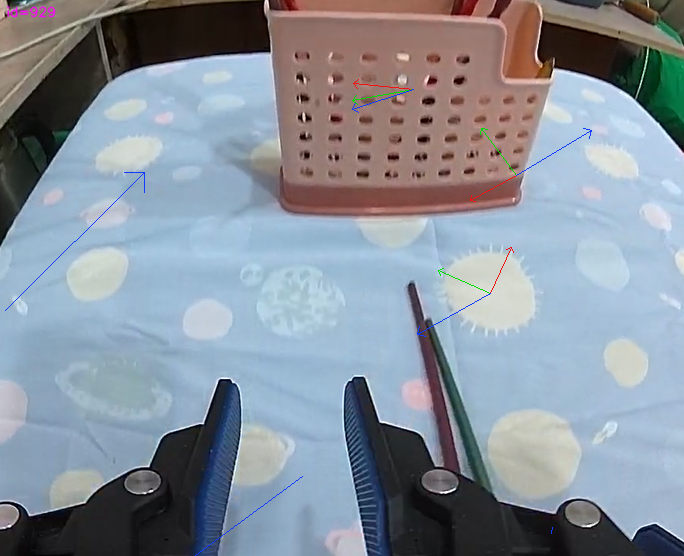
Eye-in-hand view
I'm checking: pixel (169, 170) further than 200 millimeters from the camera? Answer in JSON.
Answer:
{"estimate": true}
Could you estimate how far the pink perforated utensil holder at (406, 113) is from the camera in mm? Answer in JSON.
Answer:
{"estimate_mm": 281}
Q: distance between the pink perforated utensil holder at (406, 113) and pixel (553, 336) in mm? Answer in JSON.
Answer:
{"estimate_mm": 164}
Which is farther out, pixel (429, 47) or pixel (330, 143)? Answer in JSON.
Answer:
{"estimate": "pixel (330, 143)"}
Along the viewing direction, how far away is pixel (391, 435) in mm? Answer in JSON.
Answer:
{"estimate_mm": 99}
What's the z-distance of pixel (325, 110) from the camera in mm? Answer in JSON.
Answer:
{"estimate_mm": 278}
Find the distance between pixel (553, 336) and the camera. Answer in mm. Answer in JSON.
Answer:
{"estimate_mm": 274}
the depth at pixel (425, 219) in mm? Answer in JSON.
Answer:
{"estimate_mm": 330}
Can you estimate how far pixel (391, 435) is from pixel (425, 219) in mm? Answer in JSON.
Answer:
{"estimate_mm": 247}
